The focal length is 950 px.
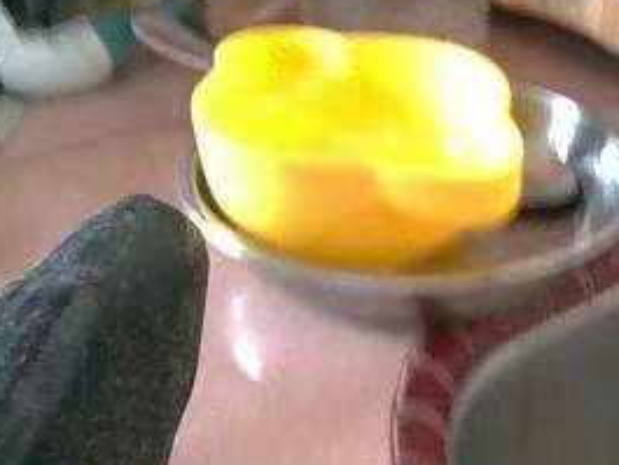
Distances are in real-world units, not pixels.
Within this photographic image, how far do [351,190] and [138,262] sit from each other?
0.199 metres

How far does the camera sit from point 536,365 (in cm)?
31.6

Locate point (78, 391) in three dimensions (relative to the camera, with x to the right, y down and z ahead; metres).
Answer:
(-0.017, 0.011, 0.072)

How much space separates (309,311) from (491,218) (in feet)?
0.234

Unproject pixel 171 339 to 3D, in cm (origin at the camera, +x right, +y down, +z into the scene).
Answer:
(-1.3, 1.0, 9.2)

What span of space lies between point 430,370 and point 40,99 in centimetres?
26.7

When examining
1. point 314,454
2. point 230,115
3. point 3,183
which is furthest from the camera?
point 3,183

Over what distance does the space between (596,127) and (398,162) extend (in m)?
0.104

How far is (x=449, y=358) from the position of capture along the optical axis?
294 mm

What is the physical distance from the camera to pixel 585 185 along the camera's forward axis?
34.6 centimetres

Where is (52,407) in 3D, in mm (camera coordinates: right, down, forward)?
(-18, 12, 68)

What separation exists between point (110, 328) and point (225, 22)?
42.3 cm

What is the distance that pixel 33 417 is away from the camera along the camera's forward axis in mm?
67

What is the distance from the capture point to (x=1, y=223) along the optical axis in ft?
1.223

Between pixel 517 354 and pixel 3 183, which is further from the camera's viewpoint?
pixel 3 183

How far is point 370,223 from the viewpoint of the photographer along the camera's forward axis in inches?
11.35

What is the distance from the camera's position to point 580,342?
327 mm

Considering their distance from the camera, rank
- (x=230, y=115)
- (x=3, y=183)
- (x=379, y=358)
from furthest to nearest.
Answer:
(x=3, y=183), (x=230, y=115), (x=379, y=358)

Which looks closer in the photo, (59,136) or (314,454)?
(314,454)

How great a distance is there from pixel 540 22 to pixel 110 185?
0.874 ft

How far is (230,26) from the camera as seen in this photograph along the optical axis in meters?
0.485

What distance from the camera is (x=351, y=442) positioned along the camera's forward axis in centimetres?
25.9
